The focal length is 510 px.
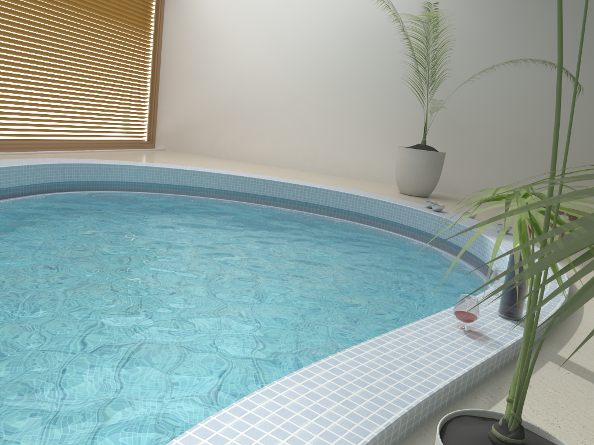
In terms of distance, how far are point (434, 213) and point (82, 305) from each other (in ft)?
11.7

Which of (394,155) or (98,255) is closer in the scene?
(98,255)

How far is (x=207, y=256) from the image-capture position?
389 centimetres

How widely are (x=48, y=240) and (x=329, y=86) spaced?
563 centimetres

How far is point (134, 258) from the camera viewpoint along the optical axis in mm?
3626

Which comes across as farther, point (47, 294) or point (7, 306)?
point (47, 294)

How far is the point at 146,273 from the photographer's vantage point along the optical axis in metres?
3.34

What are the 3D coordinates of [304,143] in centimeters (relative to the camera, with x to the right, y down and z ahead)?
(13, -133, 862)

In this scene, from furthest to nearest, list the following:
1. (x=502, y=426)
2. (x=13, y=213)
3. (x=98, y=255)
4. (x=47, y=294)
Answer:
(x=13, y=213) → (x=98, y=255) → (x=47, y=294) → (x=502, y=426)

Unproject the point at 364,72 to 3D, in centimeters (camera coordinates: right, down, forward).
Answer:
(107, -238, 814)

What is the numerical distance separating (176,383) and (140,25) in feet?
26.9

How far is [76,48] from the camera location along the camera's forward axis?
7.55 metres

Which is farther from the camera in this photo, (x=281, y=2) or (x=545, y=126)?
(x=281, y=2)

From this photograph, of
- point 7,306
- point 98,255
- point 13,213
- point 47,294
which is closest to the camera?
point 7,306

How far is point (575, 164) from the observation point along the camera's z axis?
741 centimetres

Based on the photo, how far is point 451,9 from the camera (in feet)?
25.0

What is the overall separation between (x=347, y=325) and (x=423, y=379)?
127cm

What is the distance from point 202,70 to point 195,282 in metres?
6.54

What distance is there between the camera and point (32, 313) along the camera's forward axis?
2.54 m

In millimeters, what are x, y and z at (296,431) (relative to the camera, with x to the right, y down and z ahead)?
(-2, 520, 1275)

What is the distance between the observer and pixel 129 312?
270 cm

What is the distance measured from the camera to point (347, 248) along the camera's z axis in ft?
15.5

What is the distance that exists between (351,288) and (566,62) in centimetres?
572
